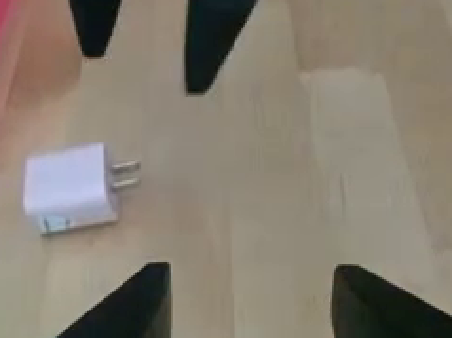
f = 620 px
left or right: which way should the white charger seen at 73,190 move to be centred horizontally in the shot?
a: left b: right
b: right
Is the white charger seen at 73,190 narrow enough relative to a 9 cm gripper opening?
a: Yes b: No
a: Yes
